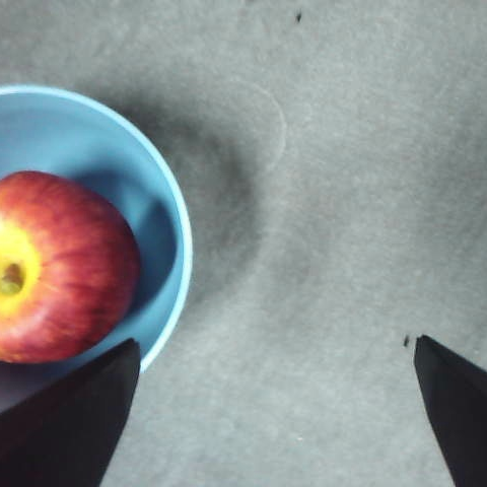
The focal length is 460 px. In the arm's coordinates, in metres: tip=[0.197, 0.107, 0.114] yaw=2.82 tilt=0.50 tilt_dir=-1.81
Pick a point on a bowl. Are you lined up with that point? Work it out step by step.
Bowl: pixel (4, 129)
Spot straight below the gripper: (287, 329)
Gap right in the image ~ -0.116 m
Gap up in the image ~ 0.082 m
Image right, in the arm's axes = (cos(yaw), sin(yaw)) = (cos(2.82), sin(2.82)) = (-0.949, 0.316)
Image up, in the arm's axes = (-sin(yaw), cos(yaw)) = (-0.316, -0.949)
Move = gap right * image right + gap up * image up = -0.116 * (-0.949, 0.316) + 0.082 * (-0.316, -0.949) = (0.084, -0.114) m
Target = tip + move = (0.197, 0.107) + (0.084, -0.114) = (0.281, -0.007) m
Length of the move = sqrt(0.084**2 + (-0.114)**2) = 0.142 m
Lined up (within 0.02 m)? 0.142 >= 0.02, so no
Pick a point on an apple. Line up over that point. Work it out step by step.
Apple: pixel (43, 253)
Spot straight below the gripper: (287, 329)
Gap right in the image ~ -0.080 m
Gap up in the image ~ 0.029 m
Image right, in the arm's axes = (cos(yaw), sin(yaw)) = (cos(2.82), sin(2.82)) = (-0.949, 0.316)
Image up, in the arm's axes = (-sin(yaw), cos(yaw)) = (-0.316, -0.949)
Move = gap right * image right + gap up * image up = -0.080 * (-0.949, 0.316) + 0.029 * (-0.316, -0.949) = (0.067, -0.053) m
Target = tip + move = (0.197, 0.107) + (0.067, -0.053) = (0.264, 0.054) m
Length of the move = sqrt(0.067**2 + (-0.053)**2) = 0.085 m
Already lined up (within 0.02 m)? 0.085 >= 0.02, so no
